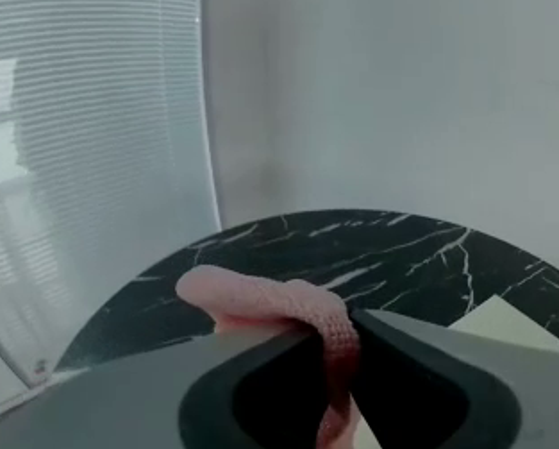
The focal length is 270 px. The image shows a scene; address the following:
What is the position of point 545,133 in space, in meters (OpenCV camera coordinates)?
(0.661, -0.208, 0.444)

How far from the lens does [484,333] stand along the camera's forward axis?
230mm

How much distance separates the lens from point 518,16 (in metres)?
0.373

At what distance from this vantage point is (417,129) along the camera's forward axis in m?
0.715

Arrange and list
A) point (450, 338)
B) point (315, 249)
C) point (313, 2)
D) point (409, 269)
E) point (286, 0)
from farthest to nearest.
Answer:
point (286, 0) > point (313, 2) > point (315, 249) > point (409, 269) > point (450, 338)

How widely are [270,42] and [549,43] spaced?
1.047m

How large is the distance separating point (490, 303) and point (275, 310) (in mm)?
296

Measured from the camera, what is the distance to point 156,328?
37.1 cm

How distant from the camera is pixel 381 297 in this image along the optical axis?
1.245ft

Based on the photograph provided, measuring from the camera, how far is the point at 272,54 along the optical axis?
3.441ft

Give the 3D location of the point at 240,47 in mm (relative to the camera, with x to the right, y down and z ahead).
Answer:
(-193, -715, 982)

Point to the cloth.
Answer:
(250, 296)

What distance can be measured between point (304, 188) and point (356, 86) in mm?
509

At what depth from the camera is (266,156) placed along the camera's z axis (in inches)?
50.39

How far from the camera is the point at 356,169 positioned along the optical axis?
3.091 feet

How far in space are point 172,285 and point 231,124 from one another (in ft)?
2.792

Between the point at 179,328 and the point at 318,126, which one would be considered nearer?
the point at 179,328

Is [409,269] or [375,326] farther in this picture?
[409,269]
